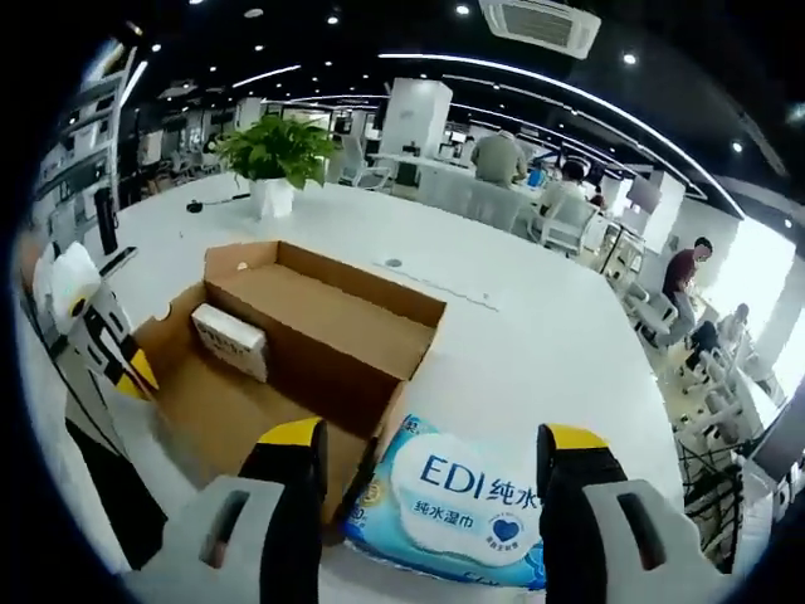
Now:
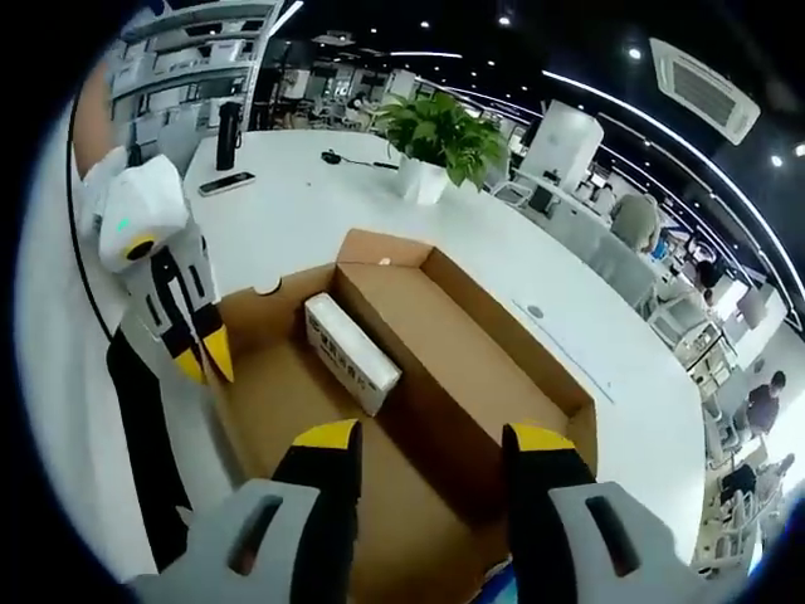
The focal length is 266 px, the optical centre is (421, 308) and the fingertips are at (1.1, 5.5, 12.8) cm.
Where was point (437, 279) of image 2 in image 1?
[291, 266]
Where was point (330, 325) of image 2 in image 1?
[209, 321]
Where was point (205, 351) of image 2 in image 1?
[135, 371]
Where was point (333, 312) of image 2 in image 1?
[211, 312]
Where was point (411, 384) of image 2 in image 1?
[278, 338]
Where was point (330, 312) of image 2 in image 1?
[207, 312]
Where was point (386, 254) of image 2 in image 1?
[241, 260]
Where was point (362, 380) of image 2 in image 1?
[241, 350]
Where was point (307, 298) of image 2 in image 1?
[192, 311]
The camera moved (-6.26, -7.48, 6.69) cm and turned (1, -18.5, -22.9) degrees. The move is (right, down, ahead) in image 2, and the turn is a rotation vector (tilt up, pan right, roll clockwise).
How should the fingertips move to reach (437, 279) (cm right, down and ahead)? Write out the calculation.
Match in image 1: (291, 266)
Lens distortion: too large to triangulate
Depth by eye ≈ 37.0 cm
Right of the camera = (x − centre x) × depth ÷ focal length = (437 − 421) × 37.0 ÷ 266 = 2.2 cm
Down from the camera = (y − centre y) × depth ÷ focal length = (279 − 308) × 37.0 ÷ 266 = -4.0 cm
Offset = (right, down, depth) − fingertips = (2.2, -4.0, 37.0) − (1.1, 5.5, 12.8) = (1.1, -9.5, 24.2) cm
Is that point where the fingertips would close? no
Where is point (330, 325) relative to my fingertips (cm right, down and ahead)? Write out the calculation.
Match in image 1: (209, 321)
Lens distortion: too large to triangulate
Depth by eye ≈ 23.7 cm
Right of the camera ≈ -8.5 cm
Down from the camera ≈ 1.6 cm
Offset = (right, down, depth) − fingertips = (-8.5, 1.6, 23.7) − (1.1, 5.5, 12.8) = (-9.6, -3.9, 10.9) cm
Is that point where the fingertips would close? no
